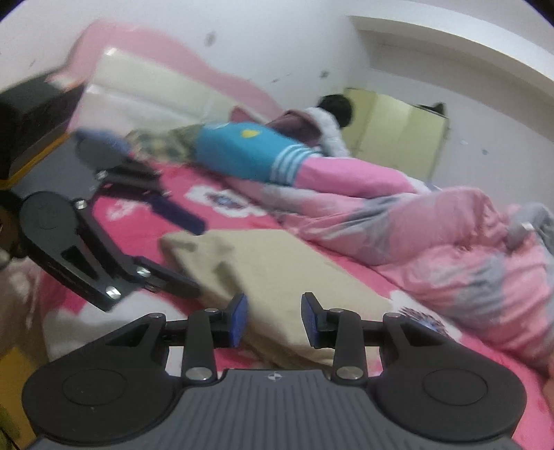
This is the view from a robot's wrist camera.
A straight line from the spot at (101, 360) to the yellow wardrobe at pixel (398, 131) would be 2.37 m long.
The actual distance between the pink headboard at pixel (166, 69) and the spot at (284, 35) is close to 0.92 m.
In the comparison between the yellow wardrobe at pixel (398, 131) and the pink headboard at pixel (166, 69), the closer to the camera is the pink headboard.
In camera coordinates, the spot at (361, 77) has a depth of 2.26 m.
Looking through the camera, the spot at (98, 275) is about 0.12 m away.
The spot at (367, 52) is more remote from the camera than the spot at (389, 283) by 1.57 m.
